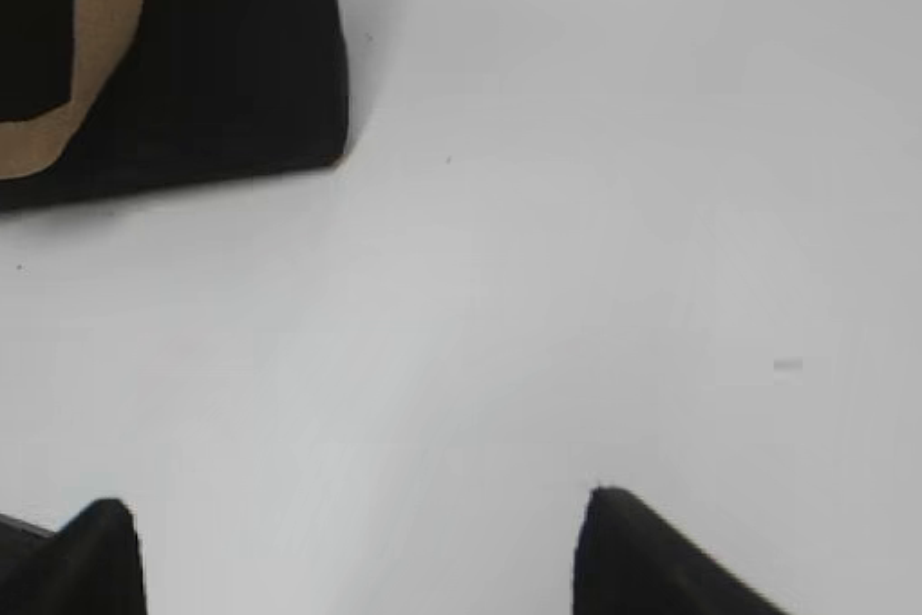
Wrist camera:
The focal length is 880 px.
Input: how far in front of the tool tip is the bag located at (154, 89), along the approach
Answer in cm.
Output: I'd say 25.3 centimeters.
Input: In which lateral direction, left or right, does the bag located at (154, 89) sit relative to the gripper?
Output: I'd say left.
